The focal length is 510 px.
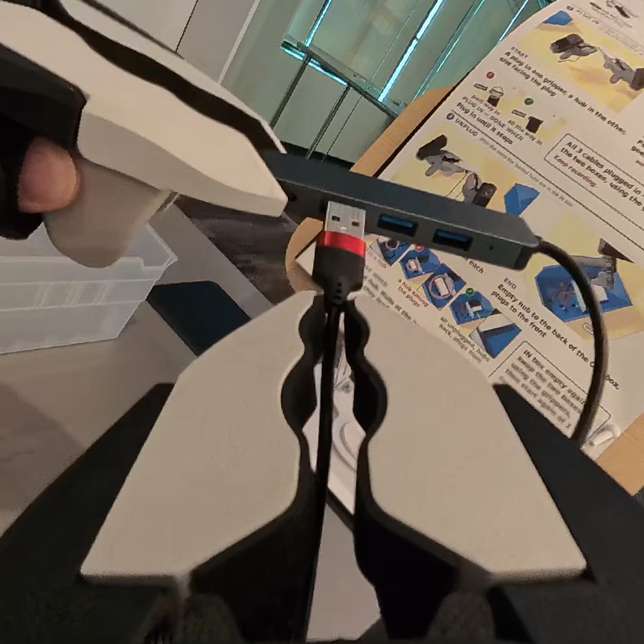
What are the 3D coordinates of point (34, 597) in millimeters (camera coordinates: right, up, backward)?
(-34, -33, -63)

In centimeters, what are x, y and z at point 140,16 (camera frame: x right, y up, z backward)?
(-103.2, 175.8, -301.1)

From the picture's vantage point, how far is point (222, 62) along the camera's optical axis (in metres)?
3.164

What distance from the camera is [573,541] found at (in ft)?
0.216

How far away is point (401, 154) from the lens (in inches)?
17.66

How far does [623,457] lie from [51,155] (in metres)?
0.394

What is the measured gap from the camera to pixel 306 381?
0.330 feet

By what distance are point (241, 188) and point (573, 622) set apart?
0.121 meters

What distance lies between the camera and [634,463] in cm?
36.0

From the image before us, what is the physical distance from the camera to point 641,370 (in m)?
0.365

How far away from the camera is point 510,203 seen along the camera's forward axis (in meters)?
0.411

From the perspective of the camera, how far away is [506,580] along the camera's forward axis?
0.062m

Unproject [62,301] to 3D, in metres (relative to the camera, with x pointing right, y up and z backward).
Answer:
(-0.191, 0.015, -0.390)

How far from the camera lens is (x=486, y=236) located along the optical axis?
15.7 centimetres
